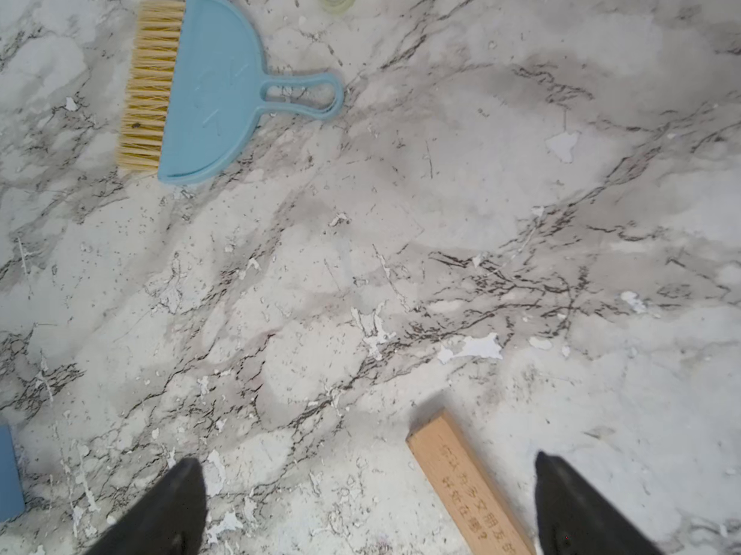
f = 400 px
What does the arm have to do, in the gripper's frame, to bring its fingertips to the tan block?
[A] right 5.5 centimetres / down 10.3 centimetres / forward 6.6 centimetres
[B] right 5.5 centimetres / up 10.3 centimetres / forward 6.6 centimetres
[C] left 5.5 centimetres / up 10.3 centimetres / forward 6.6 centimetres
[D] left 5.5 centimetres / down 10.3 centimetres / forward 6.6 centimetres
[A] right 5.5 centimetres / down 10.3 centimetres / forward 6.6 centimetres
